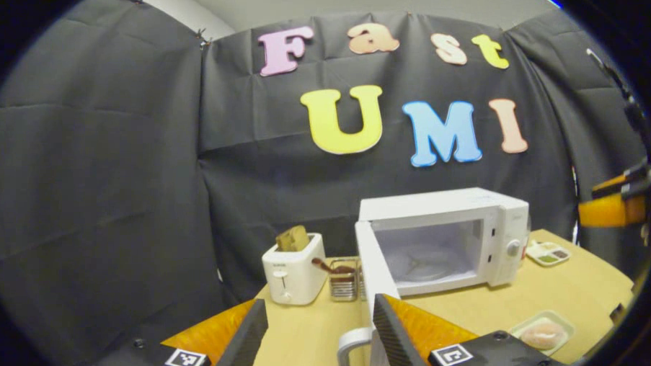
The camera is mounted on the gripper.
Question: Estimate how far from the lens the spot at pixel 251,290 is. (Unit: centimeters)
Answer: 94.7

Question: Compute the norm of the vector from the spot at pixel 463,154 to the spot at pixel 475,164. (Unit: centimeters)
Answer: 8.2

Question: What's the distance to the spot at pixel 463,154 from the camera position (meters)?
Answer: 0.884

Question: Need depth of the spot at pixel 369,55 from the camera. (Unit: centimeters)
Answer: 94.5

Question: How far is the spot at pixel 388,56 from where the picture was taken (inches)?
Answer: 36.6

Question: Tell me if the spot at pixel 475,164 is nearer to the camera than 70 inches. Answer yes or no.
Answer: yes

